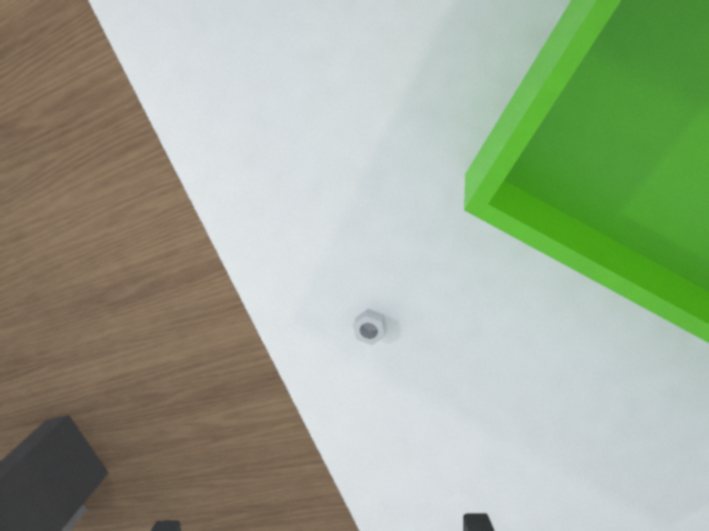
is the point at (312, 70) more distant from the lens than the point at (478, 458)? No
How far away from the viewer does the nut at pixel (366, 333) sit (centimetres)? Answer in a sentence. The depth is 34.2 cm.
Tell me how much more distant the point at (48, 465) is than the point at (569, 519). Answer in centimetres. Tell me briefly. 102.2 cm.
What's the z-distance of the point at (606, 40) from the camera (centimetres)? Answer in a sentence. The depth is 24.9 cm.
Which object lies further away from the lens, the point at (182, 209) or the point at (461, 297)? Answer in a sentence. The point at (182, 209) is deeper.
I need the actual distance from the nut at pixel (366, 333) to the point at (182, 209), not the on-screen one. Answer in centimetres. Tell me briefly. ~91.3 cm
